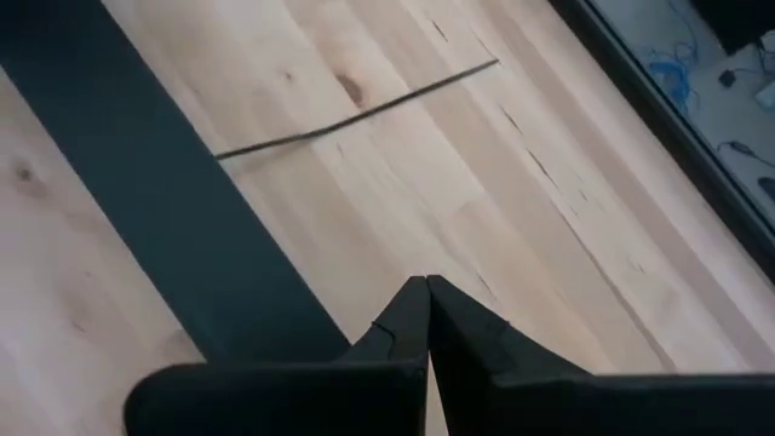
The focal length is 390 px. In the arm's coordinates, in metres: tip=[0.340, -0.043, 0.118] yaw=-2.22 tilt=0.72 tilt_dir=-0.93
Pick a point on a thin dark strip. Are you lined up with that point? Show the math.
Thin dark strip: at (319, 132)
Spot straight below the gripper: (365, 314)
Gap right in the picture ≈ -0.028 m
Gap up in the picture ≈ 0.099 m
Picture right, in the arm's axes = (cos(yaw), sin(yaw)) = (cos(-2.22), sin(-2.22)) = (-0.605, -0.797)
Picture up, in the arm's axes = (-sin(yaw), cos(yaw)) = (0.797, -0.605)
Move = gap right × picture right + gap up × picture up = -0.028 × (-0.605, -0.797) + 0.099 × (0.797, -0.605) = (0.096, -0.038) m
Goal = tip + move = (0.340, -0.043) + (0.096, -0.038) = (0.436, -0.081) m
Distance to move = √(0.096² + (-0.038)²) = 0.103 m
Lined up (within 0.02 m)? 0.103 ≥ 0.02, so no
